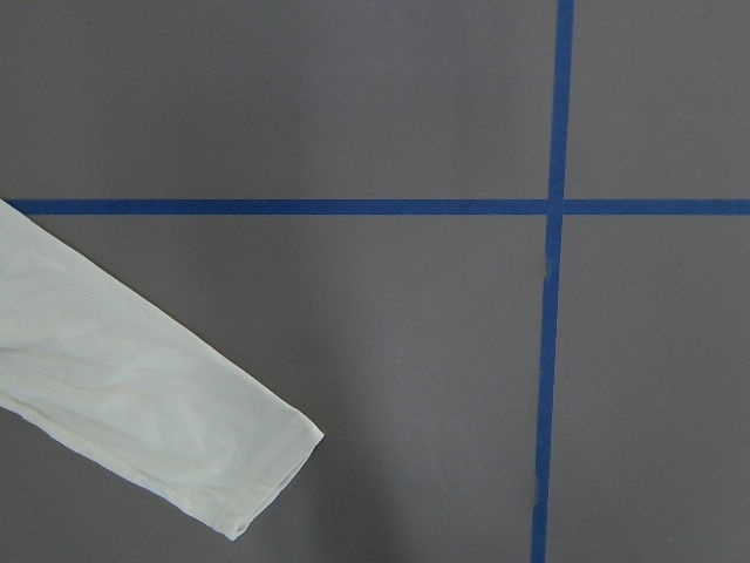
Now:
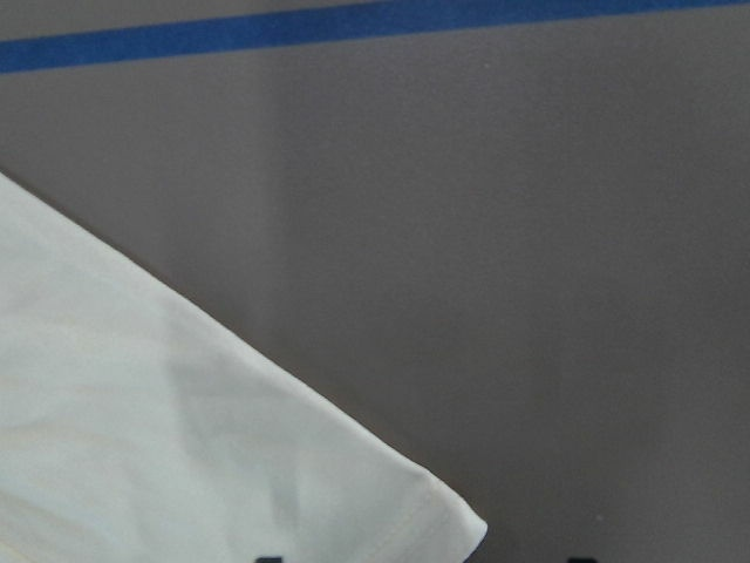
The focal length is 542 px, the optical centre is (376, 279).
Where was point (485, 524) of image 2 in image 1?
[323, 434]
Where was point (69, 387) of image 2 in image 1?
[129, 369]
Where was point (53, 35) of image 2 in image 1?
[125, 202]
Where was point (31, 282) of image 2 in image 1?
[110, 318]
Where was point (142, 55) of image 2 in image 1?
[170, 216]
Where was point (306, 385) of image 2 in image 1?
[244, 371]
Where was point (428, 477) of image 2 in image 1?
[298, 413]
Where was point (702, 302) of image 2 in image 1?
[418, 341]
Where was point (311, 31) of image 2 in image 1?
[251, 212]
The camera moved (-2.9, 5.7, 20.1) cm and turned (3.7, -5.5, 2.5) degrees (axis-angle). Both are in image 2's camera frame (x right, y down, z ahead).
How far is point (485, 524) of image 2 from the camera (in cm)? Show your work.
Match in image 1: (323, 434)
Lens distortion: small
With the camera's turn undone = (323, 434) rotated by (-3.7, 5.5, -2.5) degrees = (382, 473)
Shift in x = 382 − 485 = -103 px
Pixels from centre = 382 − 376 = 6 px
Depth = (focal length × move right − pixels from centre × move ahead) ÷ shift = (542 × (-2.9) − 6 × 20.1) ÷ (-103) = (-1571.8 − 120.6) ÷ (-103) = -1692.4 ÷ (-103) = 16.4 cm
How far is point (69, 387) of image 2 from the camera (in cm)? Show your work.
Match in image 1: (129, 369)
Lens distortion: small
With the camera's turn undone = (129, 369) rotated by (-3.7, 5.5, -2.5) degrees = (191, 411)
Shift in x = 191 − 69 = 122 px
Pixels from centre = 191 − 376 = -185 px
Depth = (focal length × move right − pixels from centre × move ahead) ÷ shift = (542 × (-2.9) − (-185) × 20.1) ÷ 122 = (-1571.8 − (-3718.5)) ÷ 122 = 2146.7 ÷ 122 = 17.6 cm
